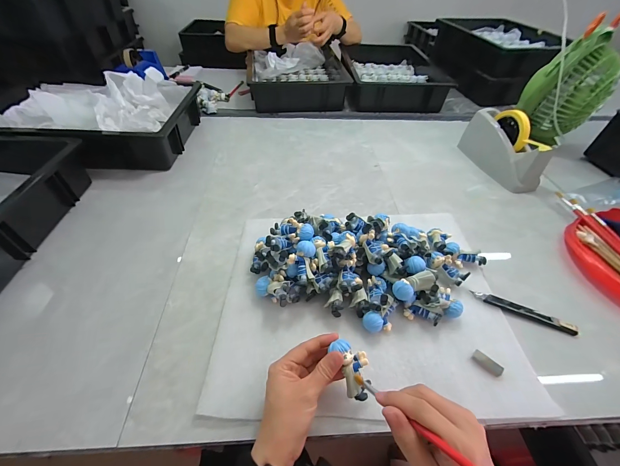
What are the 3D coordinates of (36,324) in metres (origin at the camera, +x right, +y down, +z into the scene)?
(-0.354, 0.119, 0.351)

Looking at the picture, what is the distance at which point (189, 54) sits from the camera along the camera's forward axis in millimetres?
1701

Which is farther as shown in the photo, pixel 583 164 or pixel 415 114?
pixel 415 114

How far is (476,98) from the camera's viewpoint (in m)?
0.912

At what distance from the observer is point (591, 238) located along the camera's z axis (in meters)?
0.488

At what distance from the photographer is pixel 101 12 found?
749mm

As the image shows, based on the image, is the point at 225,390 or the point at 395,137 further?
the point at 395,137

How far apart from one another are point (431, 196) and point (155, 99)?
0.722m

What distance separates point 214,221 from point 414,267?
35.7 cm

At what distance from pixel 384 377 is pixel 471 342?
0.441 ft

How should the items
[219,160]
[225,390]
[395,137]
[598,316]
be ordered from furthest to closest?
[395,137]
[219,160]
[598,316]
[225,390]

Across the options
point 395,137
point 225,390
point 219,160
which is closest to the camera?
point 225,390

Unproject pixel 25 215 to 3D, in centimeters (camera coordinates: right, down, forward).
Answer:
(-43.0, -2.7, 41.0)

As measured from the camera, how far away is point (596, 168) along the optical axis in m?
0.673

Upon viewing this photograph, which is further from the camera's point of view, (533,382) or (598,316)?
(598,316)

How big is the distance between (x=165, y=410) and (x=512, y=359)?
1.409 ft

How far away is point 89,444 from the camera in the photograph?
280 millimetres

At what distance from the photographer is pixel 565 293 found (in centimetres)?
41.0

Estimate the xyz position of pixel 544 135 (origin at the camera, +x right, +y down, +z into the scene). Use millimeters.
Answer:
(647, -268, 747)

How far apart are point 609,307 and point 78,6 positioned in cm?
126.0

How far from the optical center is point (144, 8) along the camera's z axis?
1.857 m

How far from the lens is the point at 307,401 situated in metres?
0.258

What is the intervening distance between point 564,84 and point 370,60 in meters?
0.709
